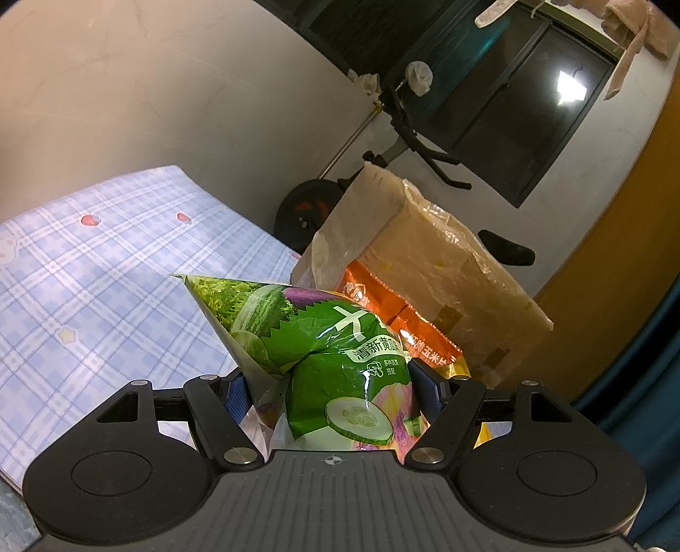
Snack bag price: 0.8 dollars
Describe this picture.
A black gripper is in front of a green snack bag with a cucumber print, with a brown paper bag, a blue checked surface, exercise equipment and a dark window behind it.
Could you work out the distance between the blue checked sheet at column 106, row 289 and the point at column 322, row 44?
1.47 meters
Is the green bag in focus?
Yes, the green bag looks reasonably sharp and its print is clear.
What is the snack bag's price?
0.8 dollars
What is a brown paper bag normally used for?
It is normally used for holding and carrying items such as groceries or food.
